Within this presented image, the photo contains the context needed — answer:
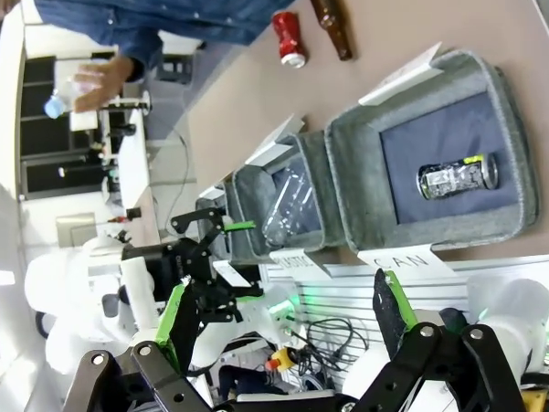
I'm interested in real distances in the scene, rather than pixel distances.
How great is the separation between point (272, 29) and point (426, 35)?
1.383 ft

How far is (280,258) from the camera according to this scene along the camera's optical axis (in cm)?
67.3

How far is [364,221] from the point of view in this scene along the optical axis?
51.6 centimetres

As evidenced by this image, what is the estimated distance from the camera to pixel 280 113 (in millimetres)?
751

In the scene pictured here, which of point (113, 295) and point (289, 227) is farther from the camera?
point (289, 227)

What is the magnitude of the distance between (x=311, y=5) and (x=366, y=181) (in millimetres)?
335

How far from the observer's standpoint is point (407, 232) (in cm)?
48.6

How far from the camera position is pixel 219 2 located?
622 millimetres

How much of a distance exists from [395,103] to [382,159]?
0.388 ft

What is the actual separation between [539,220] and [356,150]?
0.981 ft

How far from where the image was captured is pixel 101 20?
1.887ft

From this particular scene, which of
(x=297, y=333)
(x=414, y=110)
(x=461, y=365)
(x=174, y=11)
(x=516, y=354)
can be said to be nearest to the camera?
(x=461, y=365)

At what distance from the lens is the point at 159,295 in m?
0.327

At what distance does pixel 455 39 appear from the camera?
0.363m

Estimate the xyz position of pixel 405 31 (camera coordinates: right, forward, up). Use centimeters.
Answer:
(19.8, 42.8, 26.3)

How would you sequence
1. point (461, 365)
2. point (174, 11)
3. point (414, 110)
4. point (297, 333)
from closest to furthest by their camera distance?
point (461, 365)
point (414, 110)
point (174, 11)
point (297, 333)

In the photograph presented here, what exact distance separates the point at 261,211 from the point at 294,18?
1.428 feet

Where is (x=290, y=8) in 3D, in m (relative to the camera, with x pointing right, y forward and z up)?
(0.036, 0.635, 0.427)

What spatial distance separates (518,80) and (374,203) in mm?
297

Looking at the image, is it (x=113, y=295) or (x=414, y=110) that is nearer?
(x=113, y=295)

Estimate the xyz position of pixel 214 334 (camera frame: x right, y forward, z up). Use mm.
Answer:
(-165, 862, -355)

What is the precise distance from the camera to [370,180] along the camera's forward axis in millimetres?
524
